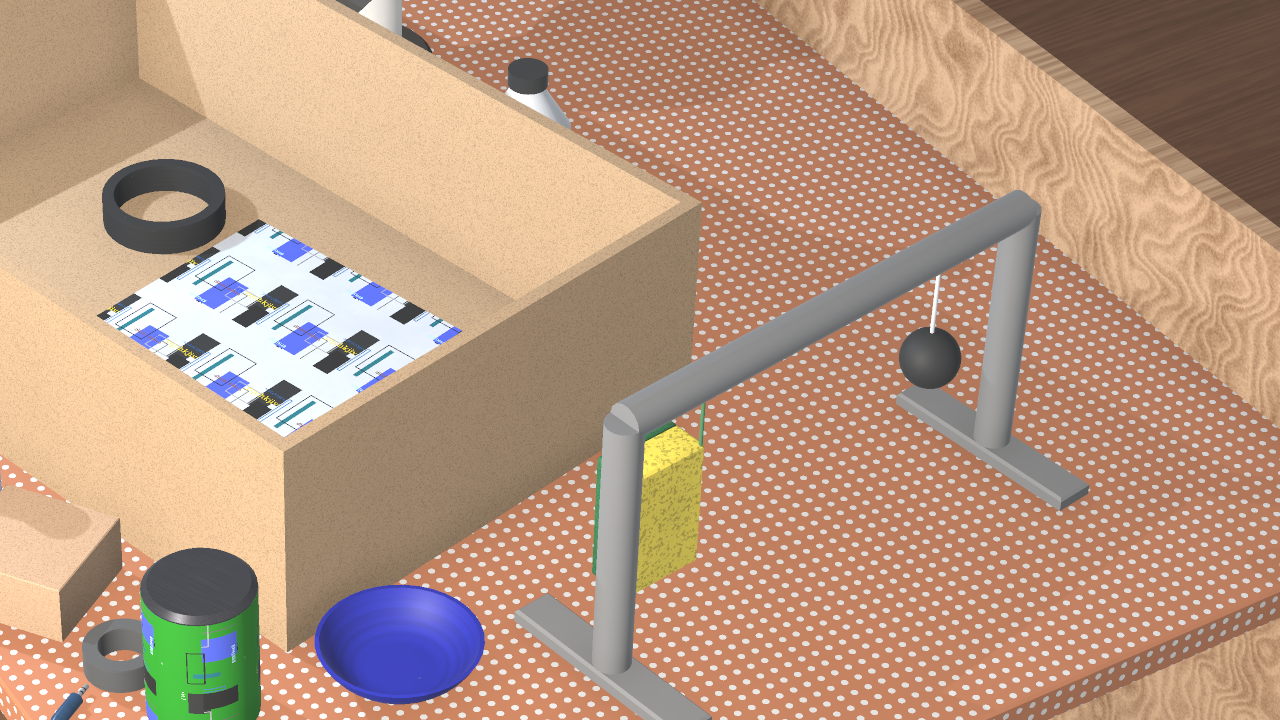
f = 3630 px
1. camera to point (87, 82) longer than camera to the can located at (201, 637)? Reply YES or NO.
YES
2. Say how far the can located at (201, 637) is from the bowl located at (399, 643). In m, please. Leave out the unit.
0.18
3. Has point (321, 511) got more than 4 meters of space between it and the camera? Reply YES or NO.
NO
